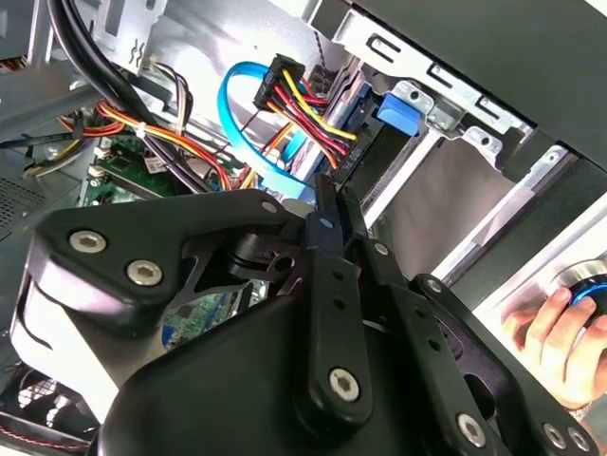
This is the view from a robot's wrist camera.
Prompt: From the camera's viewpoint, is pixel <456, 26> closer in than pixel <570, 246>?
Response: yes

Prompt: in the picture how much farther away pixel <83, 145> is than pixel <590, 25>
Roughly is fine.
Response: approx. 20 cm

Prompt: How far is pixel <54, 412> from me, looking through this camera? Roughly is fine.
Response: approx. 32 cm

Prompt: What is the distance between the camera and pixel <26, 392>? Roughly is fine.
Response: approx. 32 cm

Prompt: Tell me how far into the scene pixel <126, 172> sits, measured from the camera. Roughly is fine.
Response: approx. 30 cm

